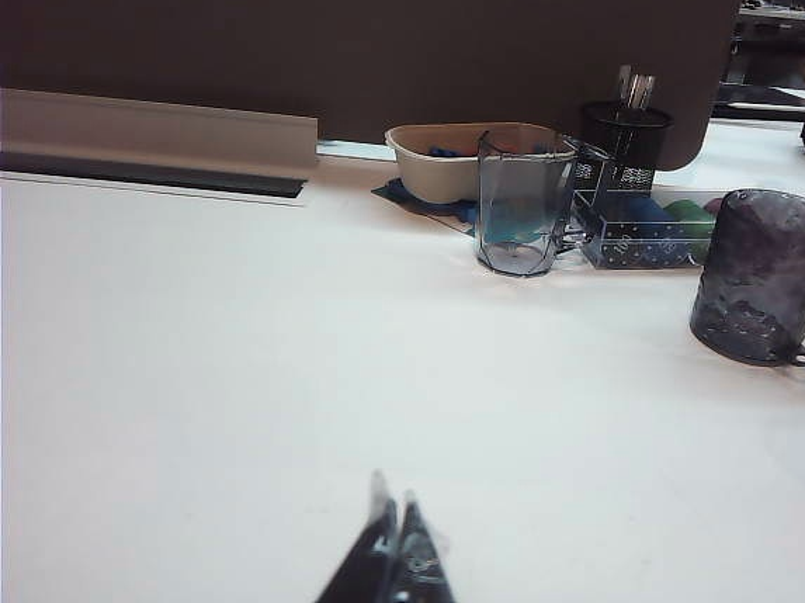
- What is the distance that the fingertips are from the dark mug near x=767, y=281?
A: 37 cm B: 14 cm C: 23 cm
- A
